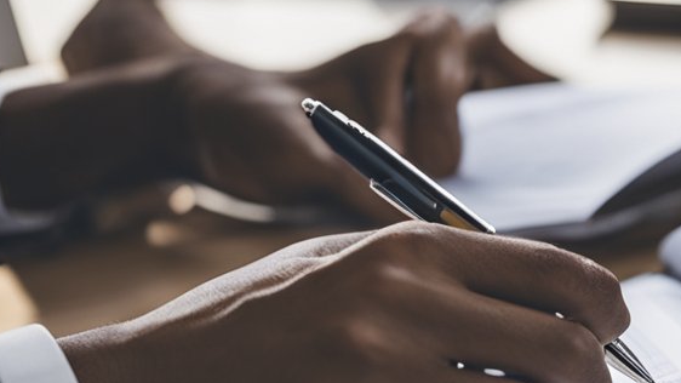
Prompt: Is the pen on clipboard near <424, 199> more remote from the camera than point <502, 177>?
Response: no

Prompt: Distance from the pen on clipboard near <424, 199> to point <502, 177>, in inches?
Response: 5.6 in

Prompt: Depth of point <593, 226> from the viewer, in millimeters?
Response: 795 mm

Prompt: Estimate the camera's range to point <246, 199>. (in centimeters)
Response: 85.2 cm

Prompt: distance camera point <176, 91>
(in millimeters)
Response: 879 mm

